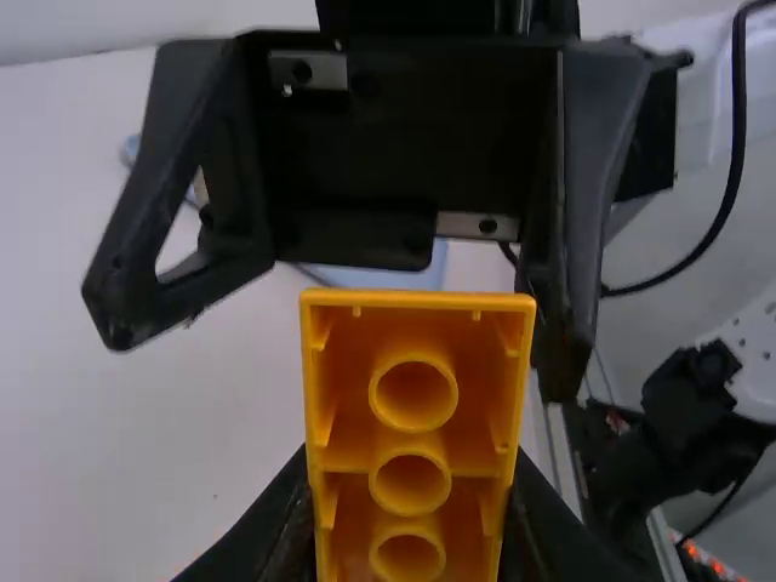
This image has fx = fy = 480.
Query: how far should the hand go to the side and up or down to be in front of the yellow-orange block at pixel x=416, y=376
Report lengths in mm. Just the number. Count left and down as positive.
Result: (-3, -26)
